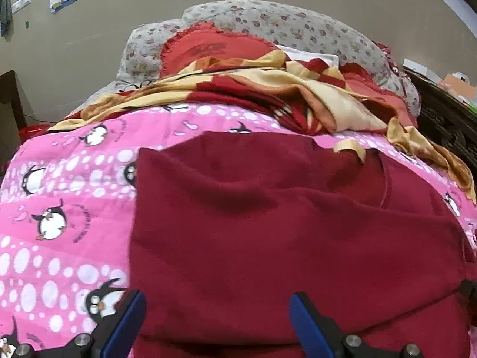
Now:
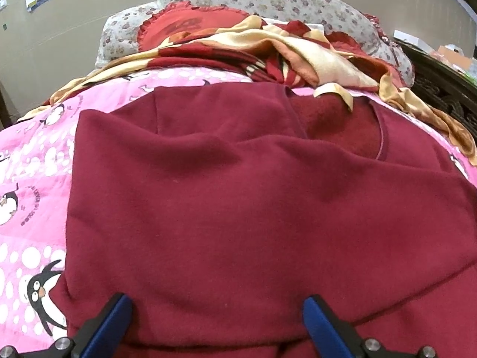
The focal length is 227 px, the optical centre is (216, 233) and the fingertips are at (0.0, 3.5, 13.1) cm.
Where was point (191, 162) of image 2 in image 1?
[237, 204]
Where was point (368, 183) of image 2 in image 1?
[372, 226]
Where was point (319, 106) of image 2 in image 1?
[338, 161]
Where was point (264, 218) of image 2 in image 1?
[290, 251]
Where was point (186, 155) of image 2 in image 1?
[233, 199]
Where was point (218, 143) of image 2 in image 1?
[259, 191]
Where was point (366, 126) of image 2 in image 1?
[374, 177]
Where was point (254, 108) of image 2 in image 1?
[286, 160]
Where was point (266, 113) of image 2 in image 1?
[296, 165]
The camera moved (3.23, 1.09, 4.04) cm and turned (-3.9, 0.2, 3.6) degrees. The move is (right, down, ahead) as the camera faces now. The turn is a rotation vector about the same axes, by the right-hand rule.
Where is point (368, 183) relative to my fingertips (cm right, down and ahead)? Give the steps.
In image 1: (372, 226)
Lens distortion: too large to triangulate
Estimated depth ≈ 13.8 cm
Right of the camera ≈ 11.3 cm
Down from the camera ≈ -3.7 cm
Offset = (right, down, depth) - fingertips = (11.3, -3.7, 13.8) - (0.0, 3.5, 13.1) = (11.3, -7.2, 0.7) cm
Between the fingers? no
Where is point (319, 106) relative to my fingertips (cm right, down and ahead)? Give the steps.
In image 1: (338, 161)
Lens distortion: too large to triangulate
Estimated depth ≈ 15.2 cm
Right of the camera ≈ 8.5 cm
Down from the camera ≈ -10.5 cm
Offset = (right, down, depth) - fingertips = (8.5, -10.5, 15.2) - (0.0, 3.5, 13.1) = (8.5, -14.0, 2.1) cm
Between the fingers? no
